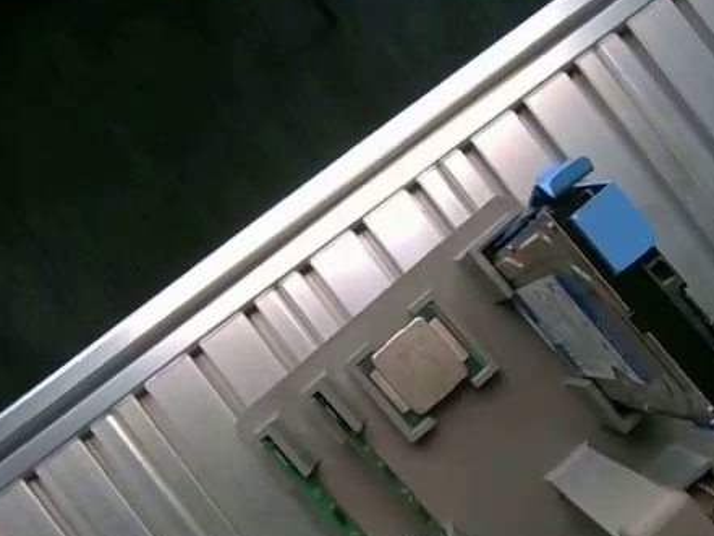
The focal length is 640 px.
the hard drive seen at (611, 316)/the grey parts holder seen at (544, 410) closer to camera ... hard drive
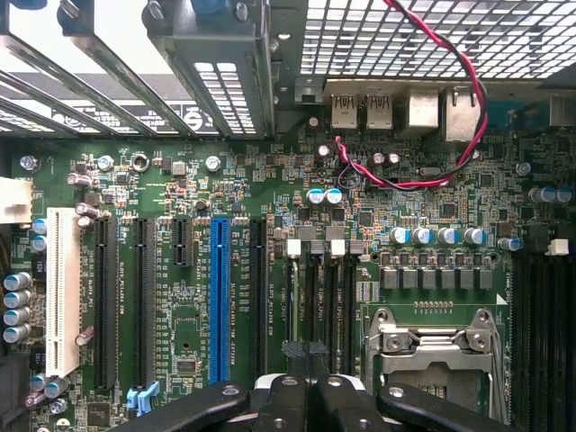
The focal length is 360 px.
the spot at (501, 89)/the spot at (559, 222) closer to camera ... spot at (501, 89)
